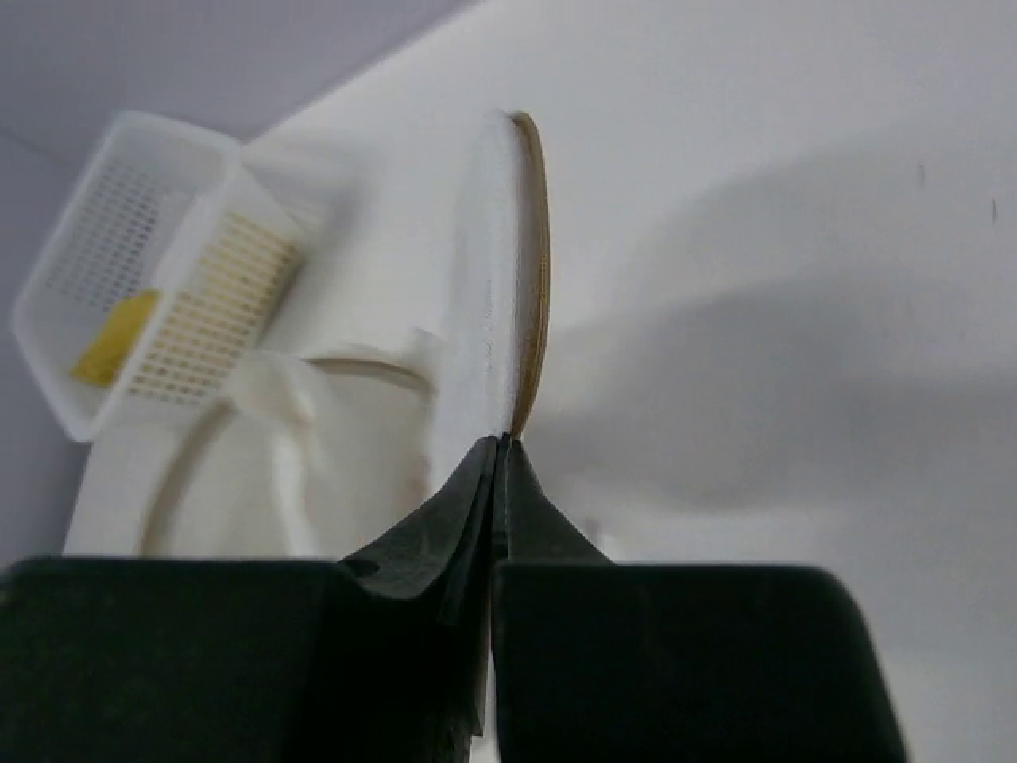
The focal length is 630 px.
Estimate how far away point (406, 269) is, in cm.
47.8
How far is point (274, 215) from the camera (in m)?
0.517
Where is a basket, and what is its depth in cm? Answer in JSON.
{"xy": [167, 215], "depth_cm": 73.0}
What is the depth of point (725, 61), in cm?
37.0
